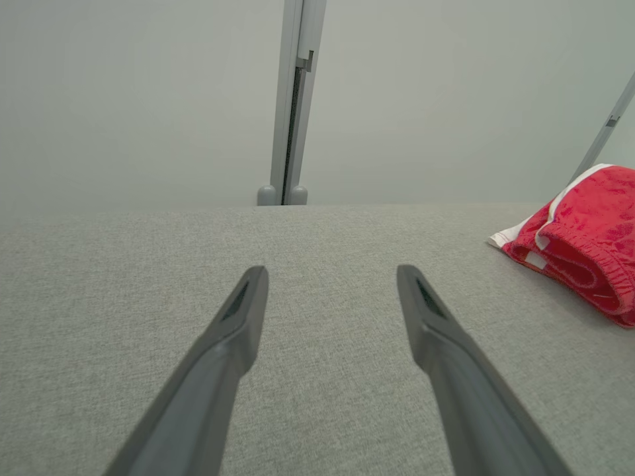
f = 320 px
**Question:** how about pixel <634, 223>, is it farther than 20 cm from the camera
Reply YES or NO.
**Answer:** YES.

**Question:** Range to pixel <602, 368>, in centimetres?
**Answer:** About 22.4 cm.

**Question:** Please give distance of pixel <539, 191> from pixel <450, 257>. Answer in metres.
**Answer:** That's roughly 0.958 m.

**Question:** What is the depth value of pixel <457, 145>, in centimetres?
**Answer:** Pixel <457, 145> sits about 82.9 cm away.

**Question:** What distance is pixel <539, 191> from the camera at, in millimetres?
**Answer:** Close to 1044 mm.

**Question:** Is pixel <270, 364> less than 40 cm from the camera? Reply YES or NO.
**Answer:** YES.

